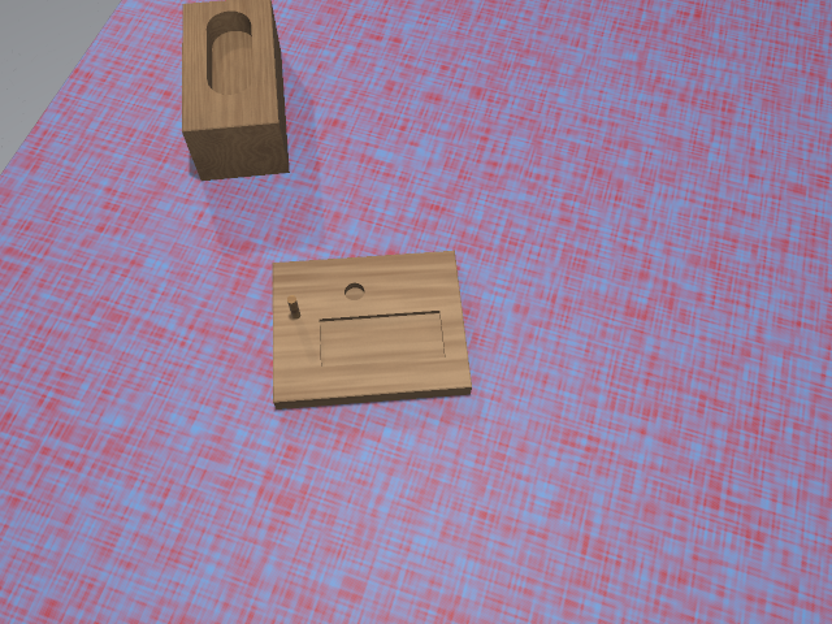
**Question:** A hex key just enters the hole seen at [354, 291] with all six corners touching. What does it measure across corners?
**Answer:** 10 millimetres

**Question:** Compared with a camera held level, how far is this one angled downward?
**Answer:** 64 degrees

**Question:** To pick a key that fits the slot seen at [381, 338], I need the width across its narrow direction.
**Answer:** 24 millimetres

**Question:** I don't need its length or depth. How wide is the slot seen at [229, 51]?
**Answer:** 23 millimetres

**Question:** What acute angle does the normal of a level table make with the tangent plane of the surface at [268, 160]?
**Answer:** 0 degrees

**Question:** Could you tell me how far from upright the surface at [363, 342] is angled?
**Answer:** 90 degrees

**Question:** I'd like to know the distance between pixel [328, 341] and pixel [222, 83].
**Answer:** 152 millimetres

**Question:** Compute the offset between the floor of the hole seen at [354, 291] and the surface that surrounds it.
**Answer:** 5 millimetres

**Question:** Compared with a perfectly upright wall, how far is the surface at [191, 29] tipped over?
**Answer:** 90 degrees

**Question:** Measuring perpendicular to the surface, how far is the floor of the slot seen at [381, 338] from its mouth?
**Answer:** 3 millimetres

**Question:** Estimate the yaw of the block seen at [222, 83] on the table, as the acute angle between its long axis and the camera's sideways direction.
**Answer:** 83 degrees

